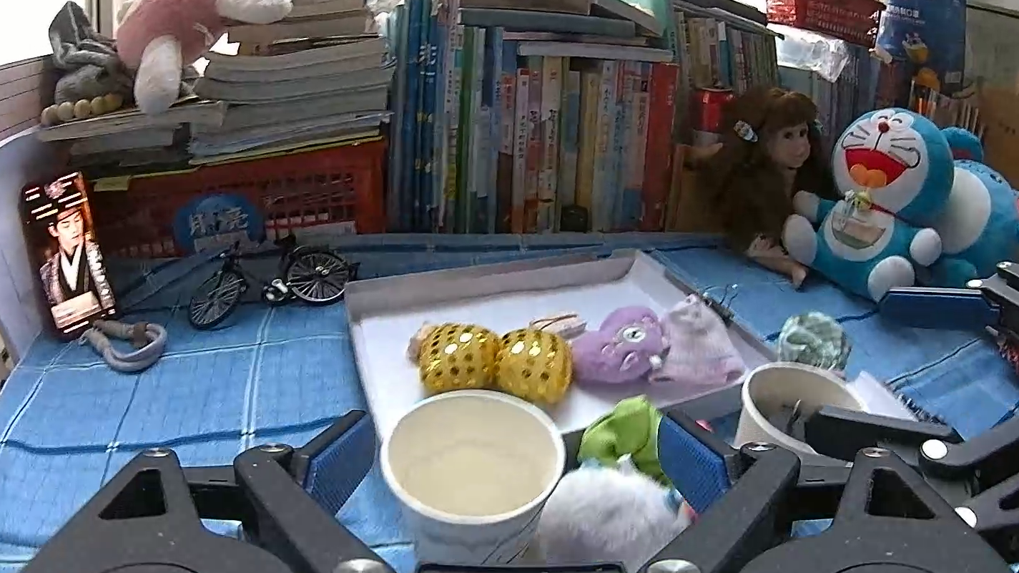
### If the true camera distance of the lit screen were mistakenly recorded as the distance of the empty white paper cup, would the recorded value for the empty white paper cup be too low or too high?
Too high.

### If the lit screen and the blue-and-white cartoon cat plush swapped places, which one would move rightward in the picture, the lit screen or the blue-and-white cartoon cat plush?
The lit screen.

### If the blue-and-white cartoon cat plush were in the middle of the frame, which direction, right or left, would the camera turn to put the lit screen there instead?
Left.

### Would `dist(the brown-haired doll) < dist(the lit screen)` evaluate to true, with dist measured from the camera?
No.

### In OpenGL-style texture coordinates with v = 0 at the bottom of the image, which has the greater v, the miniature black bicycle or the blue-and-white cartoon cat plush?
The blue-and-white cartoon cat plush.

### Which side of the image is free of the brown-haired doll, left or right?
Left.

